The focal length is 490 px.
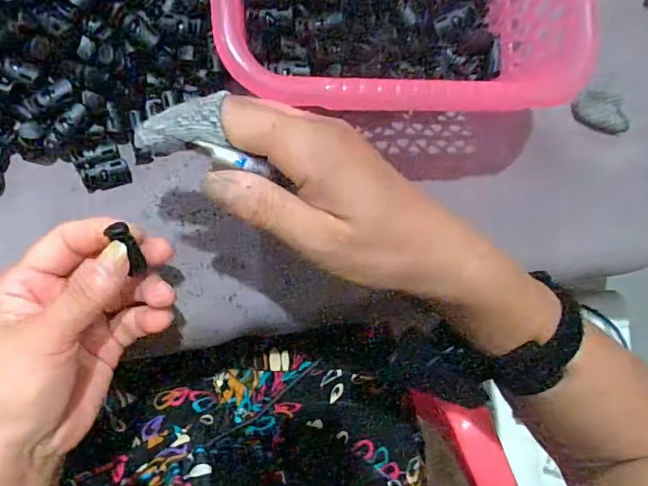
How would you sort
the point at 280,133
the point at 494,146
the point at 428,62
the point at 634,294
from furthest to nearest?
1. the point at 634,294
2. the point at 494,146
3. the point at 428,62
4. the point at 280,133

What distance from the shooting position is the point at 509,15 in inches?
13.59

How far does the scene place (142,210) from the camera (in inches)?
11.69

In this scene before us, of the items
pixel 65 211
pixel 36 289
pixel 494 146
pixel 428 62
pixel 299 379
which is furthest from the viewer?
pixel 299 379

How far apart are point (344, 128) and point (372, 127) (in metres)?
0.135

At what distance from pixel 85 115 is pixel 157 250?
0.095m

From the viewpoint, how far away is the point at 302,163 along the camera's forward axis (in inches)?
8.29

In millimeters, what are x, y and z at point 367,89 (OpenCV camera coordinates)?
(21, -77, 258)

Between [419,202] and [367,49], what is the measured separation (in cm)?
10.9

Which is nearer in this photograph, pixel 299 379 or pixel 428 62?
pixel 428 62

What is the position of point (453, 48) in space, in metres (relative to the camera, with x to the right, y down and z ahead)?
(0.079, -0.120, 0.325)

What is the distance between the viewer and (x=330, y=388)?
0.422 metres

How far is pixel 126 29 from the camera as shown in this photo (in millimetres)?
276

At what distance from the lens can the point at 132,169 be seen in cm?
29.8

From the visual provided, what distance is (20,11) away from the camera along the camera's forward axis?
0.839ft

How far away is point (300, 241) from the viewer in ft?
0.707

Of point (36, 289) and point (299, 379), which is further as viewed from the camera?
point (299, 379)

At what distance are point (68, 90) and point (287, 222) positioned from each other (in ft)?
0.521

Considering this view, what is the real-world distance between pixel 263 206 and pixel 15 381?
0.457ft

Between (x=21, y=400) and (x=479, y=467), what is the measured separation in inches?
13.23

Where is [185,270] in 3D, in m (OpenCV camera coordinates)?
(-0.088, 0.018, 0.297)

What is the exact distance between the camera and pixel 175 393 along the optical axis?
16.30 inches

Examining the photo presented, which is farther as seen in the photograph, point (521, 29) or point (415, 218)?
point (521, 29)
